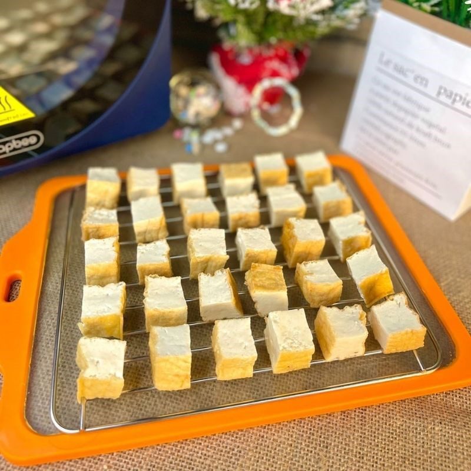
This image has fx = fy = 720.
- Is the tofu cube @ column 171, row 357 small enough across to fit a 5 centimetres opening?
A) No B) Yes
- B) Yes
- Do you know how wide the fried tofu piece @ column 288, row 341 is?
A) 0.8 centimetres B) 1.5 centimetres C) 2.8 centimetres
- C) 2.8 centimetres
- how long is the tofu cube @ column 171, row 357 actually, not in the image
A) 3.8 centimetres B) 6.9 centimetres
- A) 3.8 centimetres
